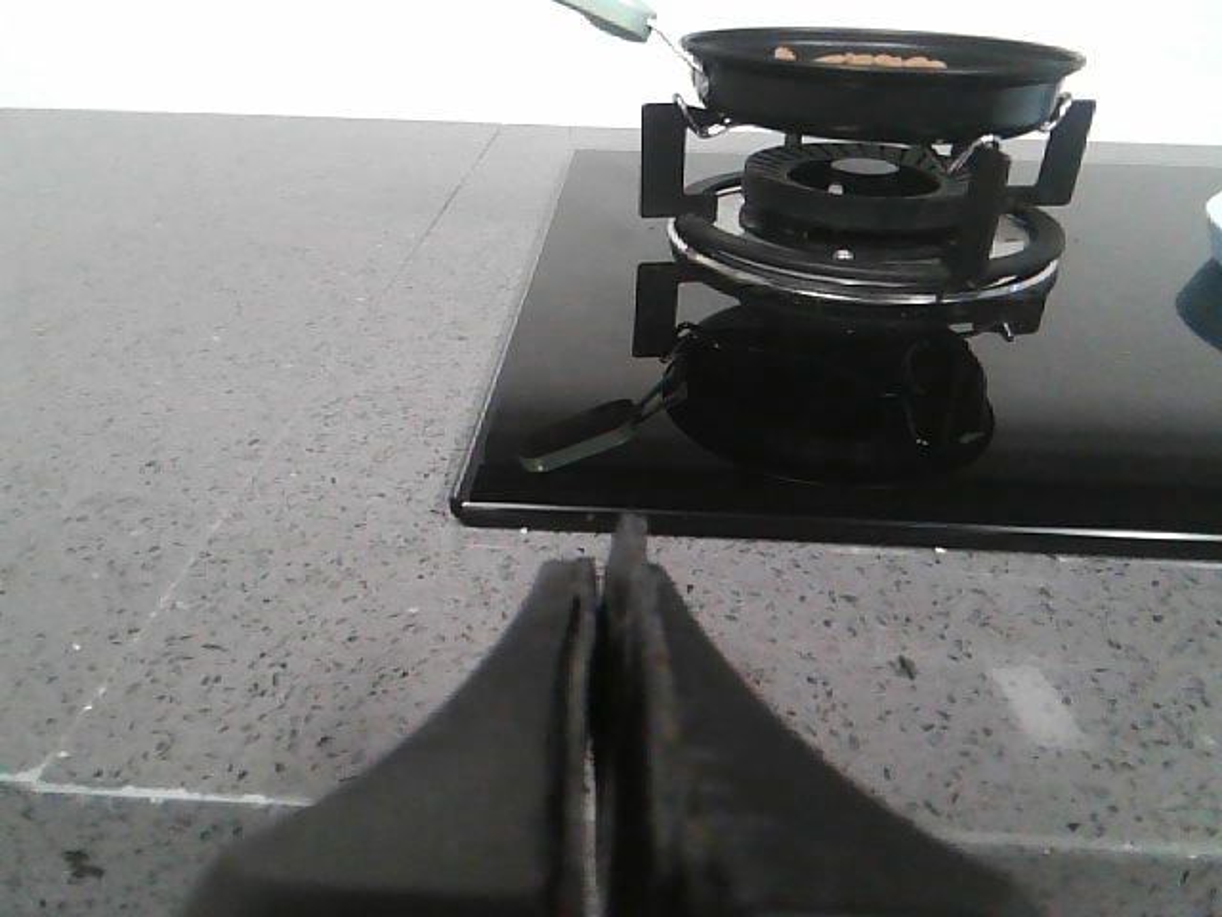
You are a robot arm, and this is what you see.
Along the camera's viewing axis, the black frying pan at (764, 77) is 356mm out.
